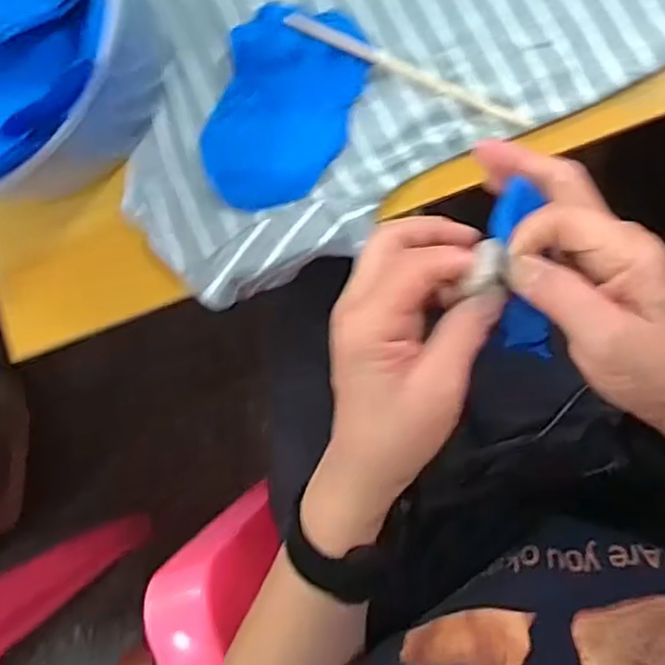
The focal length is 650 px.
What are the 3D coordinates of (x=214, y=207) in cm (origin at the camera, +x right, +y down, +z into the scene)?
(-7.6, -8.4, 42.5)

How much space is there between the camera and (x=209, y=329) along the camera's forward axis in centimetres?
103.3

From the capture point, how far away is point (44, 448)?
3.445ft

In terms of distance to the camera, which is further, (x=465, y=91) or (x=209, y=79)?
(x=209, y=79)

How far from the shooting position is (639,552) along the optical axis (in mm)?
346

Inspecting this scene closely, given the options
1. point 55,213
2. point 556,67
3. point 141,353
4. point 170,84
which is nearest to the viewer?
point 556,67

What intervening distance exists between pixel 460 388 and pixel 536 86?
201 mm

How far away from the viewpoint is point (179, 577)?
0.529 meters

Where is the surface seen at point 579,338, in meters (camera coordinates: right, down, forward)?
(0.113, 0.002, 0.289)

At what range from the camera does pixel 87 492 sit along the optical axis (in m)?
1.073

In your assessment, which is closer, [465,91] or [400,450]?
[400,450]

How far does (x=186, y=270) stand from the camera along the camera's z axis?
1.383 ft

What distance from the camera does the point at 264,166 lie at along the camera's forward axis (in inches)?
16.08

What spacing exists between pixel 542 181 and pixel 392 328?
0.109 metres

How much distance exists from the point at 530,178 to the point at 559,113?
0.283ft

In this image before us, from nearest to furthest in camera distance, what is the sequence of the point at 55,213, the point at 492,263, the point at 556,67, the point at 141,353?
the point at 492,263, the point at 556,67, the point at 55,213, the point at 141,353

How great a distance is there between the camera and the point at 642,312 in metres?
0.283

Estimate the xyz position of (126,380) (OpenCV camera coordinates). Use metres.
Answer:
(-0.305, 0.064, 1.030)

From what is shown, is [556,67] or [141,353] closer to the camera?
[556,67]

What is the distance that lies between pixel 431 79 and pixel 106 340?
0.746m

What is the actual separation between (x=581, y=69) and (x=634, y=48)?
3.4 cm

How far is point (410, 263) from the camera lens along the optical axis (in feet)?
1.000

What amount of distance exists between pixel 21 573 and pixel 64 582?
0.184 feet
